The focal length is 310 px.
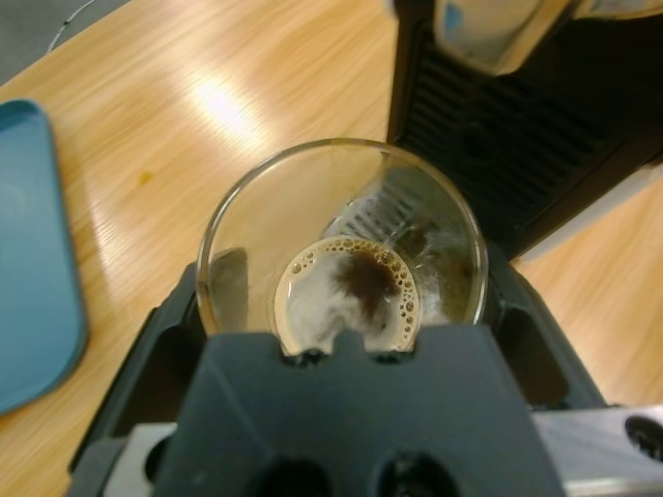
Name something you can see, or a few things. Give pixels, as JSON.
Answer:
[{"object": "clear glass tumbler", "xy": [342, 243]}]

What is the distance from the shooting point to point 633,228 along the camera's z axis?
191mm

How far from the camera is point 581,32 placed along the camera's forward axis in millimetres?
68

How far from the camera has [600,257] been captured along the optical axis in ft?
0.608

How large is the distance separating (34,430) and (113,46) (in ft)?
1.004

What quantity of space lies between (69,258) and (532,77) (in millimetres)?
253

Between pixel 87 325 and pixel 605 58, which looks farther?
pixel 87 325

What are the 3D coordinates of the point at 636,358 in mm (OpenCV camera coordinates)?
(164, 50, 166)

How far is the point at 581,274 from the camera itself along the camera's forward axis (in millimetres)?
182

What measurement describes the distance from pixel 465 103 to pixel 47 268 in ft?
0.833

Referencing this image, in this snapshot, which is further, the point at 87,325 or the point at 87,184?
the point at 87,184

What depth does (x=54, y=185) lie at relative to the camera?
20.7cm

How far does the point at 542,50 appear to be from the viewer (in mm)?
78

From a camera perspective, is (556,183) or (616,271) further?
(616,271)

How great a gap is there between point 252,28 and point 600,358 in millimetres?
352

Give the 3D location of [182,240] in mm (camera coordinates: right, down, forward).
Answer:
(-101, -18, 200)

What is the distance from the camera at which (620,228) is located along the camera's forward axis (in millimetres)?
191

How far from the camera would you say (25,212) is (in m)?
0.209
